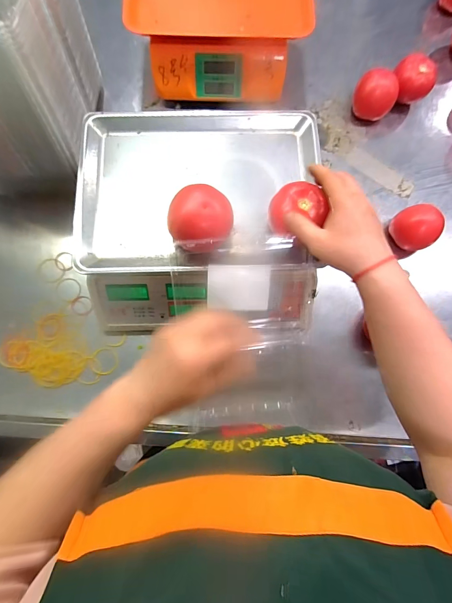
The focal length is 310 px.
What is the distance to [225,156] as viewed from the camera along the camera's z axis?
1.477ft

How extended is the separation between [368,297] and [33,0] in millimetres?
506

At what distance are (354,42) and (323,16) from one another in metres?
0.084

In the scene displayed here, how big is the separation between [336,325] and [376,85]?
16.73 inches

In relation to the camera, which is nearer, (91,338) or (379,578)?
(379,578)

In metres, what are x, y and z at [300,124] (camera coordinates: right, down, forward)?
(0.110, -0.260, 0.448)

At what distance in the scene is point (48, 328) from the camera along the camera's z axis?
47.9 cm

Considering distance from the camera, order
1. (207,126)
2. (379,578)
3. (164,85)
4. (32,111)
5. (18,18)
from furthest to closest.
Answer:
(164,85) → (207,126) → (32,111) → (18,18) → (379,578)

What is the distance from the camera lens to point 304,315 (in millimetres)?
452

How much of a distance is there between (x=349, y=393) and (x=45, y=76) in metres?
0.604

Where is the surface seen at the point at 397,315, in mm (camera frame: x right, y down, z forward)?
(166, 14, 296)

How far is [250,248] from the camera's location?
42.7cm

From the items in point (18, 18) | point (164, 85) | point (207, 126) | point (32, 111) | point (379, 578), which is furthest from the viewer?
point (164, 85)

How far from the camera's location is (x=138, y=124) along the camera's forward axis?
446mm

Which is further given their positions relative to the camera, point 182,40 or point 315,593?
point 182,40

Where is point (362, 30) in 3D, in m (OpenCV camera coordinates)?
(0.277, -0.549, 0.619)

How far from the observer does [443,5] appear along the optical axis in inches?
23.94

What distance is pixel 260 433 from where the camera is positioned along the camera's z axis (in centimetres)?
29.8

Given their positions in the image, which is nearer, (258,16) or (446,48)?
(258,16)

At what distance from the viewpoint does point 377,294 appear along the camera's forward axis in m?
0.305

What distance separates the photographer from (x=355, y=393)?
0.482m

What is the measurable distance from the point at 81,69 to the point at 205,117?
21.5 cm

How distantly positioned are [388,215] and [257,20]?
0.385 meters
